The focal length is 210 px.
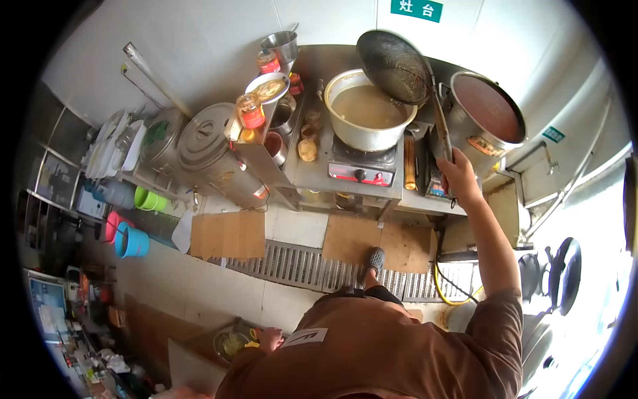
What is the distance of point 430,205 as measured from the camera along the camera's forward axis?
92.7 centimetres

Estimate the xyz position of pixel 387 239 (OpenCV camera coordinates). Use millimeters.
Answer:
(424, 240, 1359)

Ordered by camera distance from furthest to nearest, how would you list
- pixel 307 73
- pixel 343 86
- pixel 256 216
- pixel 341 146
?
pixel 256 216, pixel 307 73, pixel 341 146, pixel 343 86

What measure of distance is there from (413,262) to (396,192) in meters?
0.679

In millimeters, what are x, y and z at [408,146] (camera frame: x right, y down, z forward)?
(426, -301, 970)

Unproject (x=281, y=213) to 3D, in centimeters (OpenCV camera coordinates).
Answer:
(-32.6, 6.2, 150.3)

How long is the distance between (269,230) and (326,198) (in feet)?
1.610

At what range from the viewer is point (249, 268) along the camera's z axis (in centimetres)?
141.1

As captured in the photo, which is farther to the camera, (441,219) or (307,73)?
(441,219)

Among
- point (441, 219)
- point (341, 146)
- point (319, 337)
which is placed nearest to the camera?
point (319, 337)

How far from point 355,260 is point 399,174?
0.728 metres

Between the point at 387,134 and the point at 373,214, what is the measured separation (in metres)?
0.788

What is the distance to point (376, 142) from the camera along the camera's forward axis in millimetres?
692

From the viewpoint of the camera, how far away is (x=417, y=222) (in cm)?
129.6

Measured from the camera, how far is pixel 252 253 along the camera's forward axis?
1436 millimetres

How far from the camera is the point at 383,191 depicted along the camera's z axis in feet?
2.916

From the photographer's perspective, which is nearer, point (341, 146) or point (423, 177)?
point (341, 146)

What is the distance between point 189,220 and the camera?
61.98 inches

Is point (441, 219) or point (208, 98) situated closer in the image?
point (208, 98)

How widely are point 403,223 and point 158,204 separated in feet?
7.666

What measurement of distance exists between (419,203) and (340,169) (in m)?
0.430

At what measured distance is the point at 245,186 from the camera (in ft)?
3.647

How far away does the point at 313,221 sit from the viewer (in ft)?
4.787
